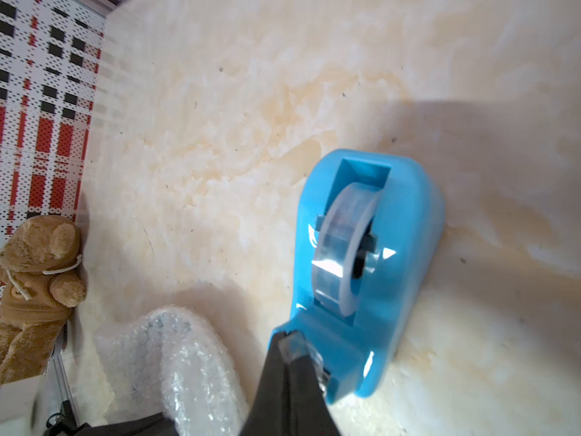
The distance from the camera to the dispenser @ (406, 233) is 9.0cm.
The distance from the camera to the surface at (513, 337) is 10.4cm.
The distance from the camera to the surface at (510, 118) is 10.9cm.
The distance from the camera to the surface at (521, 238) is 10.4cm.
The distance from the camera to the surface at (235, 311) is 20.4cm.
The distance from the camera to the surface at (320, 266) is 9.8cm.
